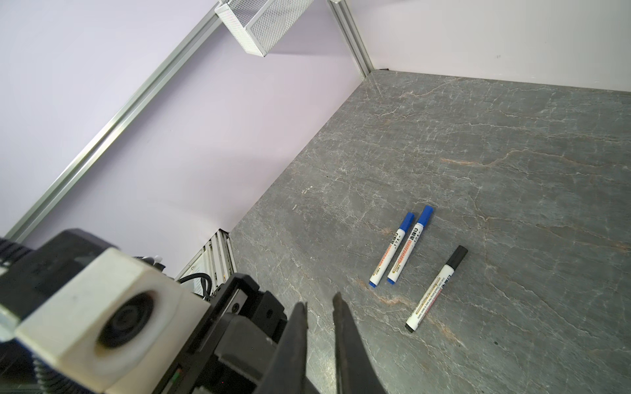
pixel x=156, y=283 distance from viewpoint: 8.2 cm
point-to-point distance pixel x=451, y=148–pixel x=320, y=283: 35.3 cm
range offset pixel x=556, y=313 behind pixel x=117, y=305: 17.8 cm
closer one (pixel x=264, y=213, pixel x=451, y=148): Pixel x=451, y=148
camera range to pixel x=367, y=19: 61.2 cm
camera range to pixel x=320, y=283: 43.9 cm
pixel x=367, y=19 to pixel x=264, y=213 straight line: 59.4 cm
